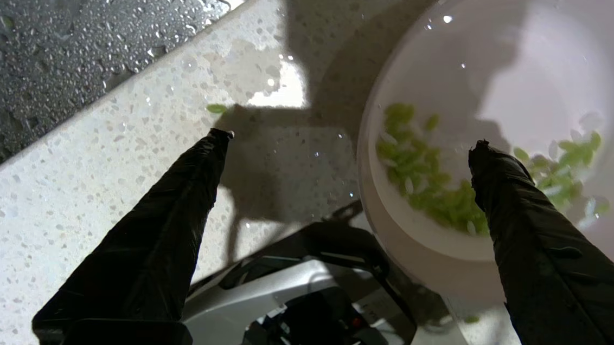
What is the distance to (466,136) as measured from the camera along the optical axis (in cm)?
16.0

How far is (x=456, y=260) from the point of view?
0.156 m

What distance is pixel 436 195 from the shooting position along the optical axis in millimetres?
160

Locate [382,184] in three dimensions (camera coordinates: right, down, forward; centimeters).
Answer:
(3.3, 0.5, 15.4)

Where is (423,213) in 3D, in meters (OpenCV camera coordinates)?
(0.053, 0.019, 0.161)

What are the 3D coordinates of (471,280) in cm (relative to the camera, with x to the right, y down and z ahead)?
(7.0, 4.6, 15.0)

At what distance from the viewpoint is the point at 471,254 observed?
0.159m

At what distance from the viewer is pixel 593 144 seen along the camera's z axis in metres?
0.159

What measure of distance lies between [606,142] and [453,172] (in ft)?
0.233

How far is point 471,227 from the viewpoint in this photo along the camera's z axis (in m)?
0.159

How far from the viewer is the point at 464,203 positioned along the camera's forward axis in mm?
158

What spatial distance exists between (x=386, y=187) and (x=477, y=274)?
2.14 inches

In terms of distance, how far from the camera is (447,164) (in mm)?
160

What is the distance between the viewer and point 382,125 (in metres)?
0.151
